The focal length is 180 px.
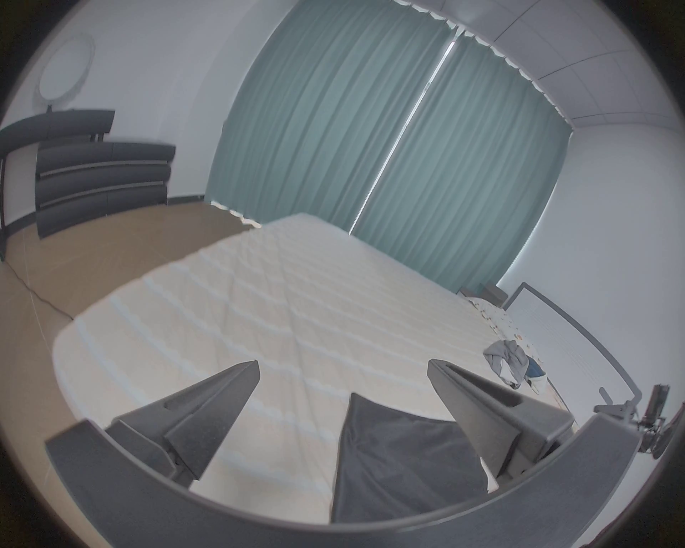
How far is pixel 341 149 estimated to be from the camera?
1.41 meters

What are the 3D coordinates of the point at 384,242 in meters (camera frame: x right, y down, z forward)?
(0.393, -0.300, 1.682)

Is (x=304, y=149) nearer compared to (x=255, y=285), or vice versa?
(x=255, y=285)

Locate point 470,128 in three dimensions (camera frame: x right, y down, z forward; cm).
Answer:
(112.9, -128.1, 114.0)

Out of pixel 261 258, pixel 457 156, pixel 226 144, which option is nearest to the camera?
pixel 261 258

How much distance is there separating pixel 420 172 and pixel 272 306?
1604mm

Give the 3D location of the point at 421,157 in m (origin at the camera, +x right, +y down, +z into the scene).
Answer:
(0.671, -0.994, 1.333)

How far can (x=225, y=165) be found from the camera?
5.028 feet

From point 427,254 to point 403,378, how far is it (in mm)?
1517

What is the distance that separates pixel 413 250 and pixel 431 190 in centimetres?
56.8

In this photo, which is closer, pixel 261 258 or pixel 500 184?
pixel 261 258

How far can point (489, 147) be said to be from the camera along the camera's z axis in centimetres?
117.4

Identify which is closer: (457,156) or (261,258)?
(261,258)

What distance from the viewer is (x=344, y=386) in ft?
0.98

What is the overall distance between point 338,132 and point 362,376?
174.9cm

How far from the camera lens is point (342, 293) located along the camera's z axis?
23.06 inches

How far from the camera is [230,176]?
1.58 meters

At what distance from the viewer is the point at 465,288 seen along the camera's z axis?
1.77 m

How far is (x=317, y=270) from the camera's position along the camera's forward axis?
2.103 ft

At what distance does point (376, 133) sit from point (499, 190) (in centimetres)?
125.8

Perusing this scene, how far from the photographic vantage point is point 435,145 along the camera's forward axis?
49.98 inches

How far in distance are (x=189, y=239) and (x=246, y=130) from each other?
1177mm

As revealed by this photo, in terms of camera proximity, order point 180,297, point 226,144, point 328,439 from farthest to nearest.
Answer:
point 226,144 → point 180,297 → point 328,439
